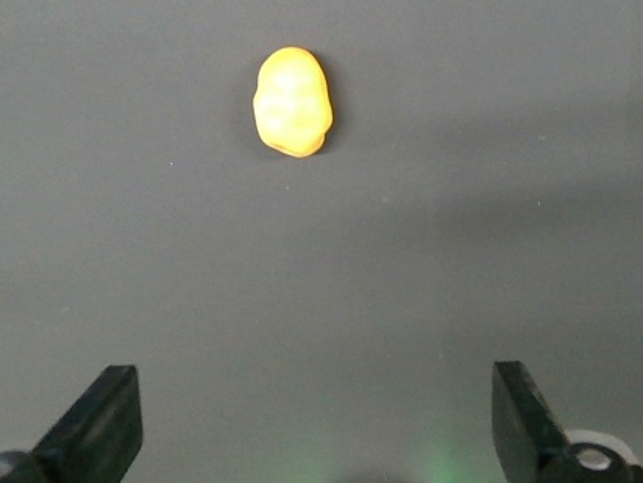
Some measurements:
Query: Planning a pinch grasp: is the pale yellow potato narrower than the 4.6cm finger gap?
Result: No
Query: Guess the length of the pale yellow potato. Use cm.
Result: 9.2cm
